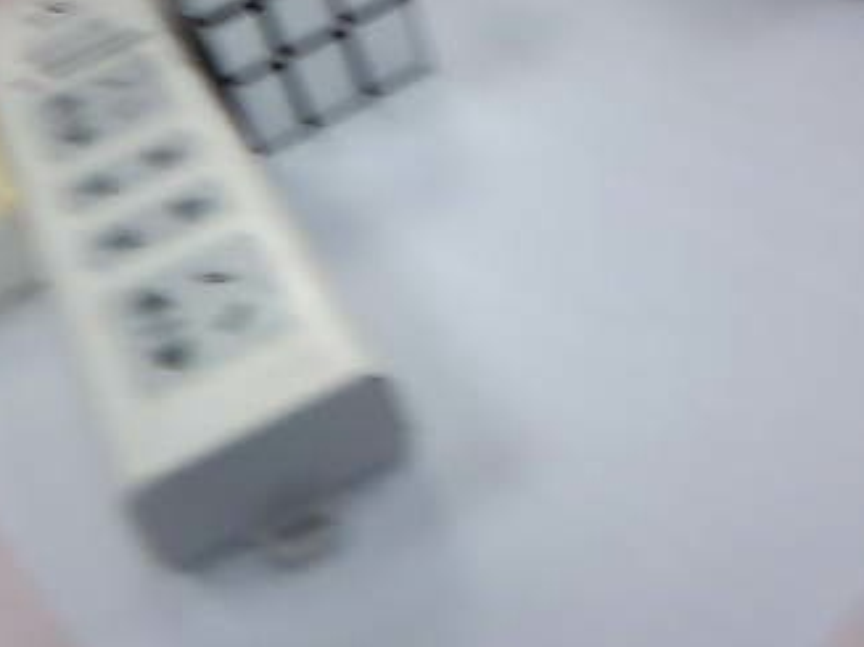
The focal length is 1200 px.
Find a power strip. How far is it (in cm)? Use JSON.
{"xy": [236, 394], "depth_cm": 22.5}
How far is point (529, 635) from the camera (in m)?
0.214
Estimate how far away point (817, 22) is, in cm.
31.6
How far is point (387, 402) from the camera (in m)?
0.230
